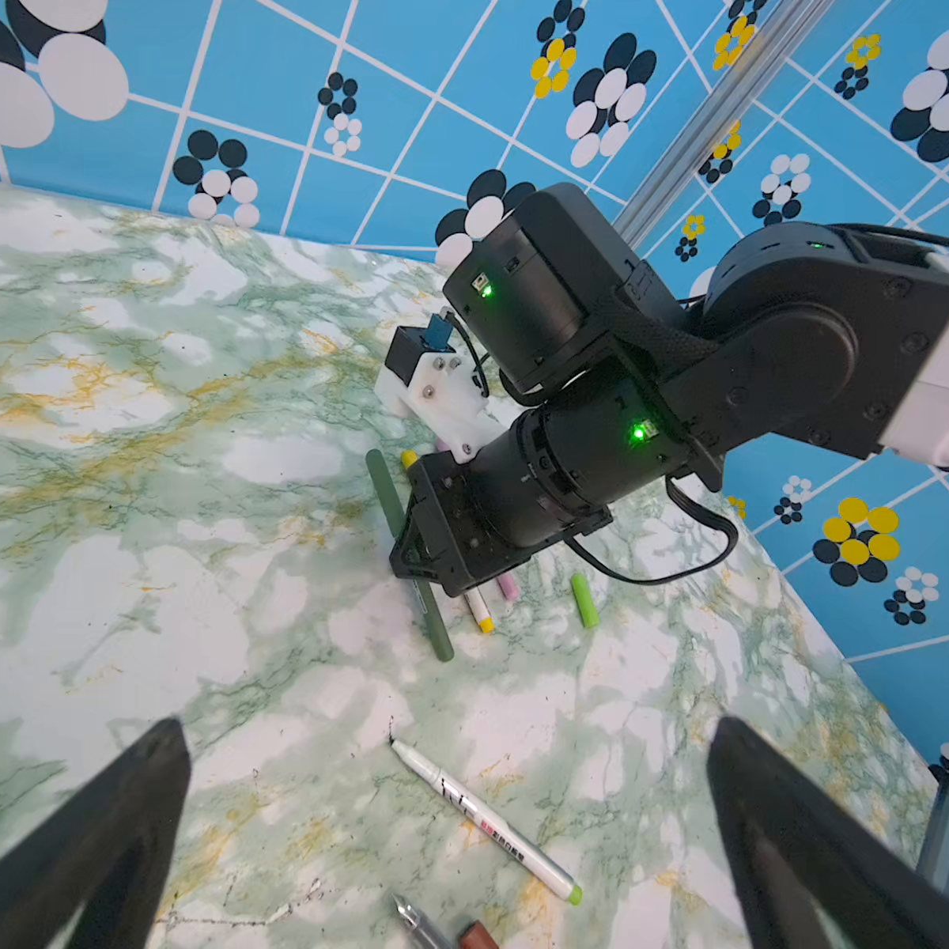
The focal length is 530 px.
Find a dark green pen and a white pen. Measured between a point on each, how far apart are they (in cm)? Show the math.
Dark green pen: pixel (378, 469), depth ≈ 37.0 cm
White pen: pixel (425, 769), depth ≈ 28.7 cm
Gap across the image ≈ 15.2 cm
Depth gap = 37.0 − 28.7 = 8.3 cm
Straight-line distance = √(gap across the image² + depth gap²) = √(15.2² + 8.3²) = 17.3 cm
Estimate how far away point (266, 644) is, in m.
0.291
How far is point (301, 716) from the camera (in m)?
0.278
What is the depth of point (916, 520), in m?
0.588
